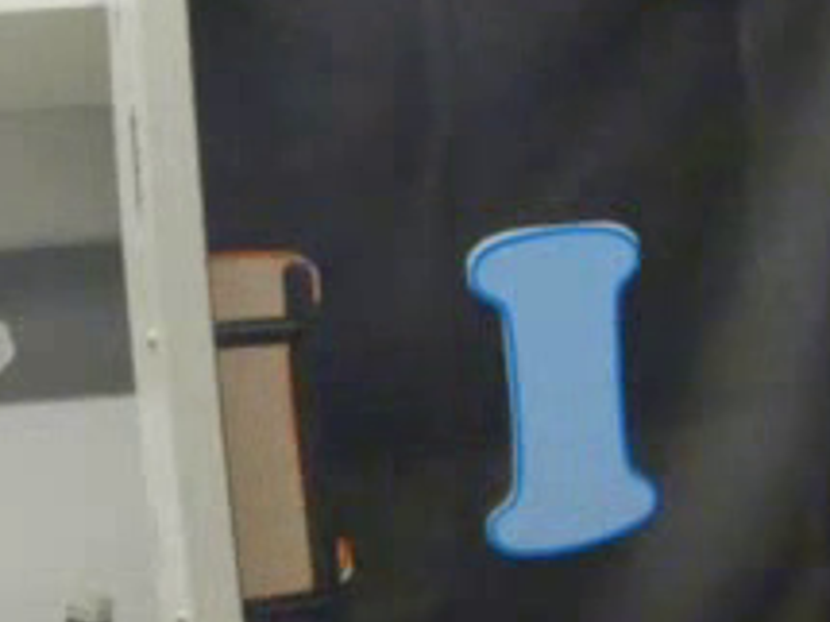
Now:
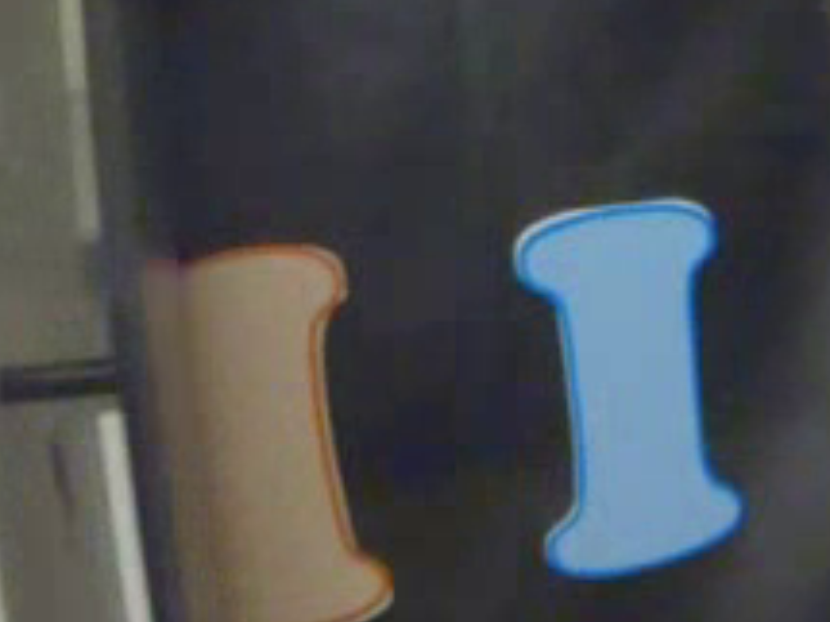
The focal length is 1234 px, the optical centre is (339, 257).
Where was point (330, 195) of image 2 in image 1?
[306, 208]
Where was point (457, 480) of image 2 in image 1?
[409, 467]
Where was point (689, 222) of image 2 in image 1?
[618, 242]
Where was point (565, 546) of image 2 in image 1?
[504, 528]
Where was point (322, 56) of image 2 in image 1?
[303, 82]
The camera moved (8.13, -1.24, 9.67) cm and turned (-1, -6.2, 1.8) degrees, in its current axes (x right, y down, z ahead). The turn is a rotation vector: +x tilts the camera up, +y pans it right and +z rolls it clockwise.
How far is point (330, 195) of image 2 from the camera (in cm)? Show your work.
Same point in image 1: (306, 208)
Lens distortion: too large to triangulate
Depth ≈ 84.3 cm
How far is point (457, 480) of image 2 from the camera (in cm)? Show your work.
Same point in image 1: (409, 467)
Lens distortion: too large to triangulate
Depth ≈ 85.3 cm
